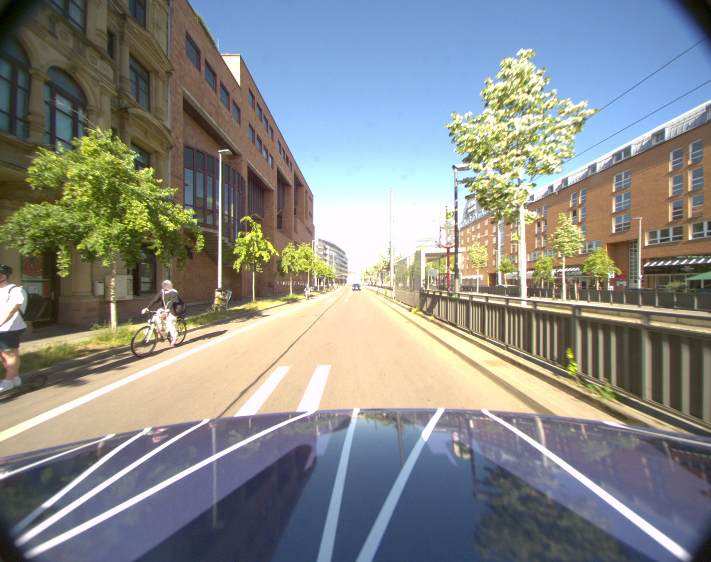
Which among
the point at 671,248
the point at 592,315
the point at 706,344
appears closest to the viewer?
the point at 706,344

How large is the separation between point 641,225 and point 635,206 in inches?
107

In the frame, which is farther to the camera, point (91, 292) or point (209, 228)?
point (209, 228)

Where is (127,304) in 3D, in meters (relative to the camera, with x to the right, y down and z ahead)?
(-9.96, 0.91, 10.86)

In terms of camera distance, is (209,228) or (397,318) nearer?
(397,318)

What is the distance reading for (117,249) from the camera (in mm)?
6495

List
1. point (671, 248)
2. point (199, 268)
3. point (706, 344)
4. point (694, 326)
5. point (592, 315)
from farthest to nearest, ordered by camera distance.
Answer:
point (671, 248) → point (199, 268) → point (592, 315) → point (694, 326) → point (706, 344)

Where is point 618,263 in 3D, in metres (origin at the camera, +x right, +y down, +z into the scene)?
(35.76, -2.84, 34.11)

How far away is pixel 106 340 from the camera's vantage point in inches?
270

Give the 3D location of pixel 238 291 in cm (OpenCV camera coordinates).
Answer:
(-1039, 64, 2190)

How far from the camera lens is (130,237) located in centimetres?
695

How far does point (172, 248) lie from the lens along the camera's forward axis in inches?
344

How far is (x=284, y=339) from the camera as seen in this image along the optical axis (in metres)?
7.89

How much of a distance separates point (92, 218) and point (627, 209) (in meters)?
48.9

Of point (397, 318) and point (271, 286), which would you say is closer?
point (397, 318)

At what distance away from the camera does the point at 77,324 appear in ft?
28.4

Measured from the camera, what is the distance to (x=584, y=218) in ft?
132

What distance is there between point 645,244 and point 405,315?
37610 mm

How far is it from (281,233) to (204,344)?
89.0ft

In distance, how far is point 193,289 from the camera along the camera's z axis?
17.0m

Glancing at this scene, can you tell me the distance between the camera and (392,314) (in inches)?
499

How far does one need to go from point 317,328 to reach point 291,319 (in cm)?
300

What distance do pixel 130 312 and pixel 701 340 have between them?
20192 mm
